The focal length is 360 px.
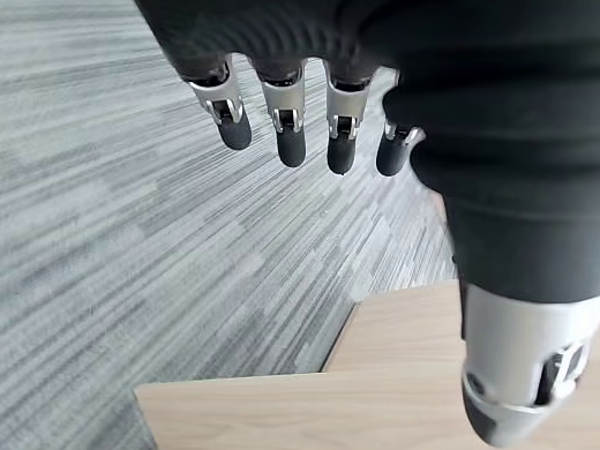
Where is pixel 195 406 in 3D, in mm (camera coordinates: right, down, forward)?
(-146, 255, 496)

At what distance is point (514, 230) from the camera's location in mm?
56

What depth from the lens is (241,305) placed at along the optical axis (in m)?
0.872

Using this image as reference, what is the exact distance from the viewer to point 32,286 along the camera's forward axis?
0.586m

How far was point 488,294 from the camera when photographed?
6.4cm

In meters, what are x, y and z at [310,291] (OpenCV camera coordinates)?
(0.034, 0.203, 1.087)

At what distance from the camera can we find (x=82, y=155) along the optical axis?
711 millimetres

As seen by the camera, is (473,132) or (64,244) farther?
(64,244)

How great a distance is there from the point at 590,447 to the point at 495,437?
22.5cm

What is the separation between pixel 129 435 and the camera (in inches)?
24.08

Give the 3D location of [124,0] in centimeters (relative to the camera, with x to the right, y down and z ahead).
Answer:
(-39.9, -50.8, 89.2)

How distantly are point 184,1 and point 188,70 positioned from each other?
4.9cm

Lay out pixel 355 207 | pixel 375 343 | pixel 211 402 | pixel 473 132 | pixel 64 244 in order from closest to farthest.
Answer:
pixel 473 132, pixel 211 402, pixel 64 244, pixel 375 343, pixel 355 207

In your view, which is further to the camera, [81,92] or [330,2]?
[81,92]

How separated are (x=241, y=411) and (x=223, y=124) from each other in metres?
0.388

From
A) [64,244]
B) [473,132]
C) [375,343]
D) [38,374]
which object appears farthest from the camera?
[375,343]

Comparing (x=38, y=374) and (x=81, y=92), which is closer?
(x=38, y=374)

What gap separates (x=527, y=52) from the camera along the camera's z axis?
0.047 metres

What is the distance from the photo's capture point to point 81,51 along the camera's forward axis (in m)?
0.777

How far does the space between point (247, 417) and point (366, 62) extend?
1.491ft

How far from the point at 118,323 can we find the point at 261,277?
372 mm

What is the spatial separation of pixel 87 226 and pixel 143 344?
0.238 m

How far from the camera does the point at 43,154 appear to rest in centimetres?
66.2
